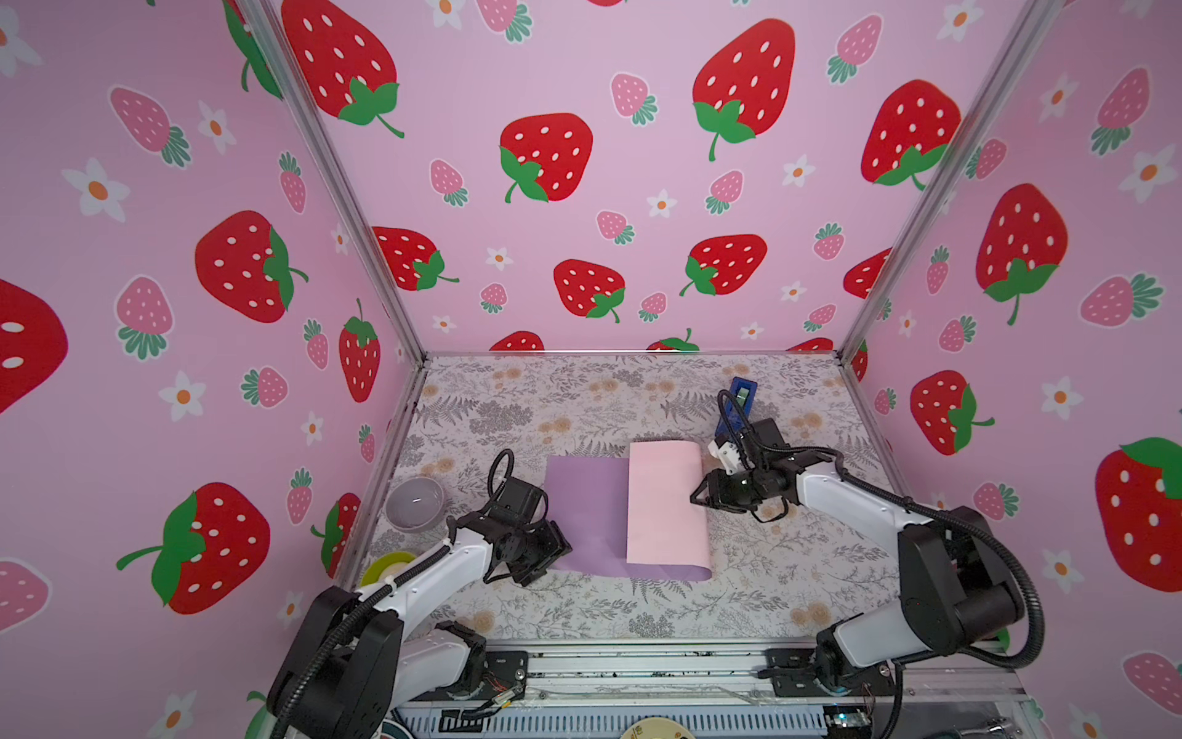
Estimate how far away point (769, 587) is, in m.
0.85
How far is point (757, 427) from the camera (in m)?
0.74
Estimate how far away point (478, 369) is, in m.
1.21
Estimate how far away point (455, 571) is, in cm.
54.9
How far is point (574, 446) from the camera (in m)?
1.05
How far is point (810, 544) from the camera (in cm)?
90.5
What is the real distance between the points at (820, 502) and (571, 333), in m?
0.79
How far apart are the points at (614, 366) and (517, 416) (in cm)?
29.6
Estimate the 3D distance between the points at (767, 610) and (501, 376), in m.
0.82
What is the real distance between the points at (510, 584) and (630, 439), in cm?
41.1
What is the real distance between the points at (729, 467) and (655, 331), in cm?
50.9
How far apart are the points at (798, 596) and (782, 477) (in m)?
0.32
